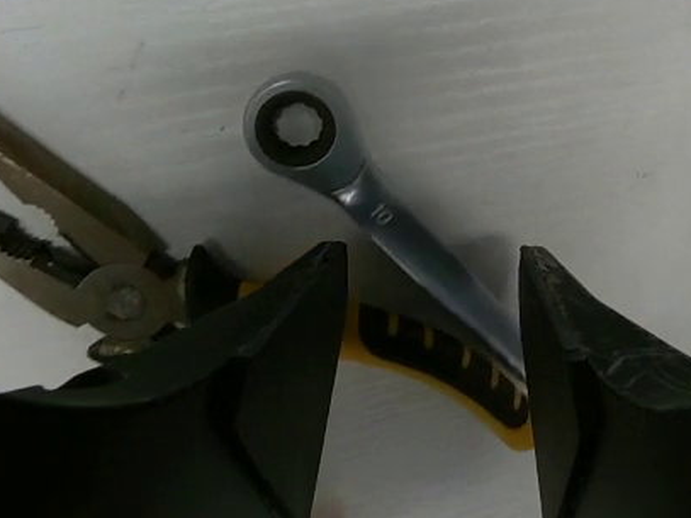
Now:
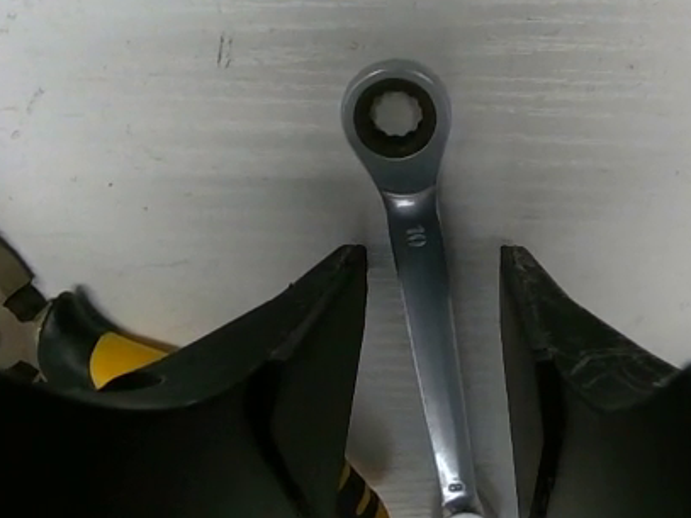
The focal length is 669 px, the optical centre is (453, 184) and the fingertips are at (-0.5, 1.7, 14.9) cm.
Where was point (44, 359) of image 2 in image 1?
[191, 314]
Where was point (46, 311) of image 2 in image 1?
[184, 268]
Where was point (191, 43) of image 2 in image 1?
out of view
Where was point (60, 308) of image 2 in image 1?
[197, 261]
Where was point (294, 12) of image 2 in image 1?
out of view
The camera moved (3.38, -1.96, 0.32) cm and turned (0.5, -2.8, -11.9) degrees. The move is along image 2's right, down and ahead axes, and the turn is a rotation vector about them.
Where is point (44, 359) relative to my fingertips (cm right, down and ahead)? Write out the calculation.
Match in image 1: (191, 314)
Lens distortion: small
Corrected for the turn = (191, 314) rotated by (-0.5, 2.8, 11.9) degrees = (206, 265)
Disparity in x = 206 − 44 = 162 px
Pixels from centre = 206 − 453 = -247 px
Depth = (focal length × move right − pixels from centre × move ahead) / disparity = (669 × 3.38 − (-247) × 0.32) / 162 = (2261.22 − (-79.04)) / 162 = 2340.26 / 162 = 14.4 cm
Right of the camera = (x − centre x) × depth / focal length = (44 − 453) × 14.4 / 669 = -8.8 cm
Down from the camera = (y − centre y) × depth / focal length = (359 − 184) × 14.4 / 669 = 3.8 cm
From the fingertips = (right, down, depth) − fingertips = (-8.8, 3.8, 14.4) − (-0.5, 1.7, 14.9) = (-8.3, 2.1, -0.5) cm
Would closing now pinch that exact spot? no
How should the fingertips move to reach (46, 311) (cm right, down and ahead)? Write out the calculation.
Match in image 1: (184, 268)
Lens distortion: small
Corrected for the turn = (184, 268) rotated by (-0.5, 2.8, 11.9) degrees = (209, 219)
Disparity in x = 209 − 46 = 163 px
Pixels from centre = 209 − 453 = -244 px
Depth = (focal length × move right − pixels from centre × move ahead) / disparity = (669 × 3.38 − (-244) × 0.32) / 163 = (2261.22 − (-78.08)) / 163 = 2339.3 / 163 = 14.4 cm
Right of the camera ≈ -8.9 cm
Down from the camera ≈ 2.8 cm
From the fingertips = (right, down, depth) − fingertips = (-8.9, 2.8, 14.4) − (-0.5, 1.7, 14.9) = (-8.4, 1.1, -0.5) cm
Would closing now pinch that exact spot? no
